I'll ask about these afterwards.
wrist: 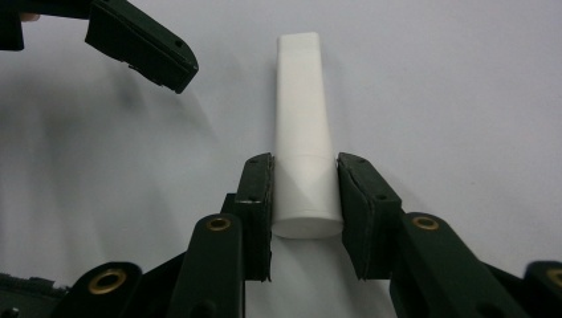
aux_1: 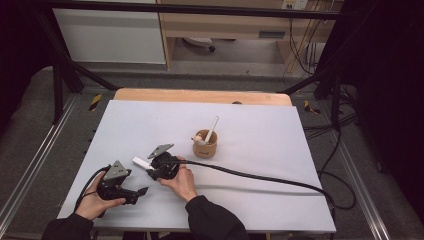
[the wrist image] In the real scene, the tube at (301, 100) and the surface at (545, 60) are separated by 5.0 in, point to point.
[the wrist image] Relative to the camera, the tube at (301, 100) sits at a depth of 3.8 in.
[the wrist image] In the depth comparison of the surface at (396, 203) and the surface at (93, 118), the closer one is the surface at (396, 203).
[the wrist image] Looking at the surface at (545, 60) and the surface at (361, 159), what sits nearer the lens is the surface at (361, 159).
